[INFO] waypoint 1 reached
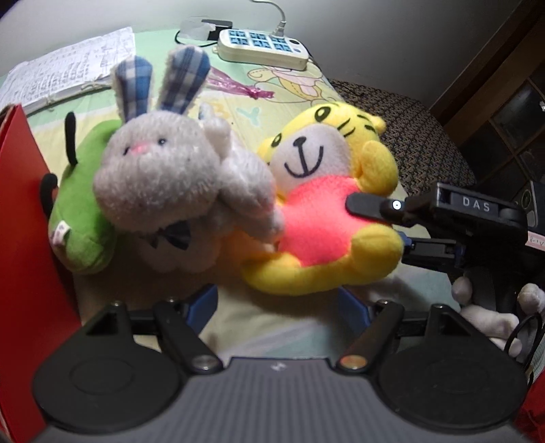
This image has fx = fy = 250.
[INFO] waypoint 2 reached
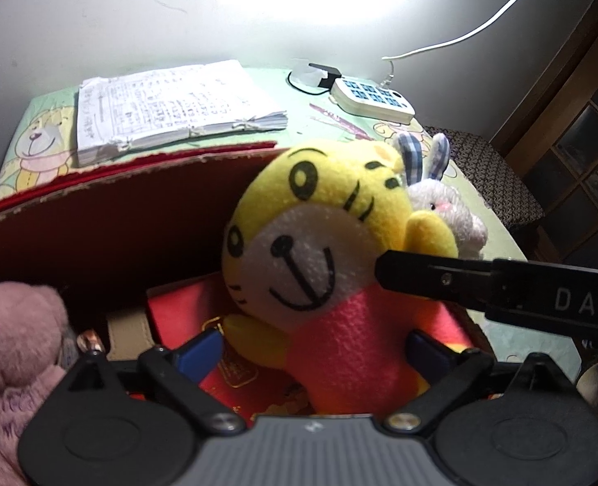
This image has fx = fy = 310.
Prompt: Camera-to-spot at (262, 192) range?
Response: 15.1 centimetres

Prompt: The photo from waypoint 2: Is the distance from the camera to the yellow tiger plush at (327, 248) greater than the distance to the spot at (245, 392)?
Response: nope

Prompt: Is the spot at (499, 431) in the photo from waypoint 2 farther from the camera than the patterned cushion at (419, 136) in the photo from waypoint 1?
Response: nope

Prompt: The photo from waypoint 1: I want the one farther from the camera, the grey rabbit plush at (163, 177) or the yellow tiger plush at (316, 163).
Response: the yellow tiger plush

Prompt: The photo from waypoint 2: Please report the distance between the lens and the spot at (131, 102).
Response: 33.7 centimetres

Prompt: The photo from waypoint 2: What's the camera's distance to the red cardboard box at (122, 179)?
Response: 13.2 centimetres

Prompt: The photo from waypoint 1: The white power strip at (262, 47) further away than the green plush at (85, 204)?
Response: yep

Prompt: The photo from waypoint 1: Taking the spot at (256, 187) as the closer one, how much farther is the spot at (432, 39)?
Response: 45.6 centimetres

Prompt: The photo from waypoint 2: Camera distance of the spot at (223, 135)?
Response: 37.3 centimetres

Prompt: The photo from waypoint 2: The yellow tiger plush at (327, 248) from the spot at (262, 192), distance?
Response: 4.4 centimetres

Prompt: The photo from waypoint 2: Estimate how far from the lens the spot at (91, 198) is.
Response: 12.8 centimetres

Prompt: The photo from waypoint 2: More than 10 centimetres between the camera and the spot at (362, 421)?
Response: nope

